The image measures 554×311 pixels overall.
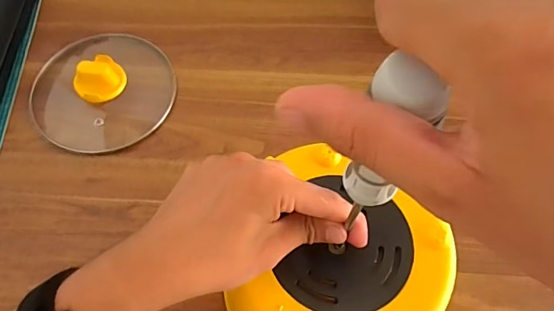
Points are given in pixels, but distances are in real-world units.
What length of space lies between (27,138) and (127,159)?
11.5cm

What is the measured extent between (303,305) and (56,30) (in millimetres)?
461

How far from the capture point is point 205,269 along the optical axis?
8.70 inches

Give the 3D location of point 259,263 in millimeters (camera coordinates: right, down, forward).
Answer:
(-10, 61, 241)

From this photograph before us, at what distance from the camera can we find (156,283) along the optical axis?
212 mm

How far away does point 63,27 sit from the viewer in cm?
53.4

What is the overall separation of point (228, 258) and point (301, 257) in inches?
3.19

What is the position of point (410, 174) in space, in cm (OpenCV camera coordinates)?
(3.6, 0.5, 12.2)

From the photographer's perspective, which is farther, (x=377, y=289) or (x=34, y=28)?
(x=34, y=28)

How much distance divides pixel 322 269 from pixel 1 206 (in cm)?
33.5

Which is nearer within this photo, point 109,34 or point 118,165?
point 118,165

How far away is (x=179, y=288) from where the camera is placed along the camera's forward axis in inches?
8.56

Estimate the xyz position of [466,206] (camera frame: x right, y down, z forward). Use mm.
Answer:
(48, 13, 115)

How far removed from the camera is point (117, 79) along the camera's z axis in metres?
0.467

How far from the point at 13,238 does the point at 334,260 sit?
1.032ft

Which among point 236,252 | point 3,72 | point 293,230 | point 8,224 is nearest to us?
point 236,252

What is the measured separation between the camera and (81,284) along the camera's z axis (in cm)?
21.8

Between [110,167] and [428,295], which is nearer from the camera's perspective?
[428,295]

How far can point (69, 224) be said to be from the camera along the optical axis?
412 millimetres

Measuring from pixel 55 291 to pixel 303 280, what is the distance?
14.8 cm

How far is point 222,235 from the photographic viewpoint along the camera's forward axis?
8.84 inches

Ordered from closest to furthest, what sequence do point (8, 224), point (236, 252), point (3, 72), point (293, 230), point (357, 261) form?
point (236, 252) < point (293, 230) < point (357, 261) < point (8, 224) < point (3, 72)

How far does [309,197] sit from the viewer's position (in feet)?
0.806
